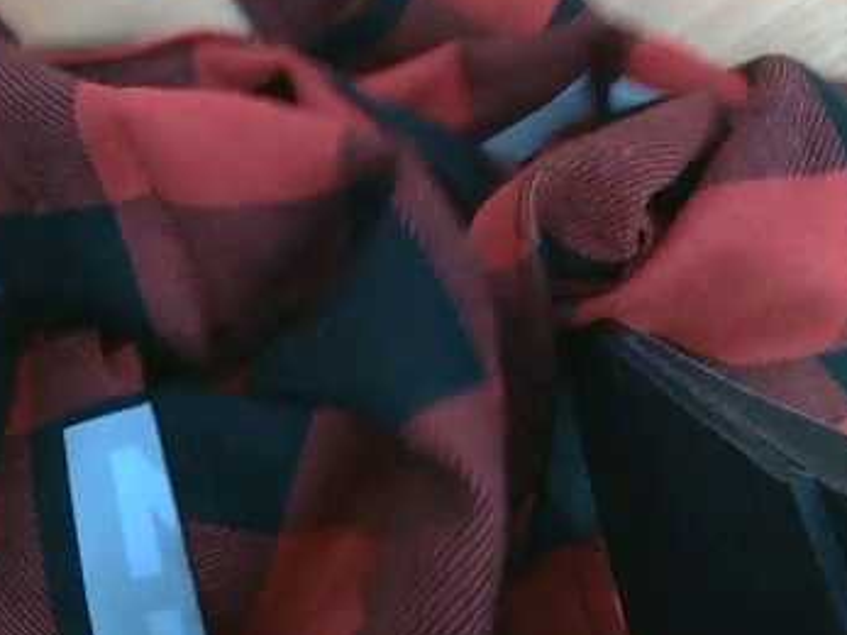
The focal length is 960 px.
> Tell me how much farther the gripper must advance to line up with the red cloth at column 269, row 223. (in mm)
6 millimeters ahead.
